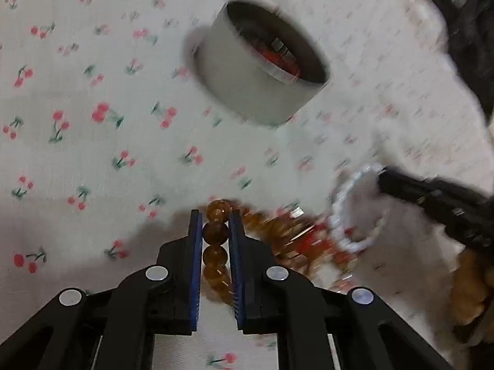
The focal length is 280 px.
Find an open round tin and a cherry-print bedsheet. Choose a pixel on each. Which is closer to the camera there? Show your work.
Open round tin: at (259, 66), depth ≈ 16.9 cm
Cherry-print bedsheet: at (31, 79), depth ≈ 14.4 cm
Depths: 14.4 < 16.9
Answer: cherry-print bedsheet
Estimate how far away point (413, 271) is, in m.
0.196
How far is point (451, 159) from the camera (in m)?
0.343
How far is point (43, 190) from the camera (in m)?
0.126
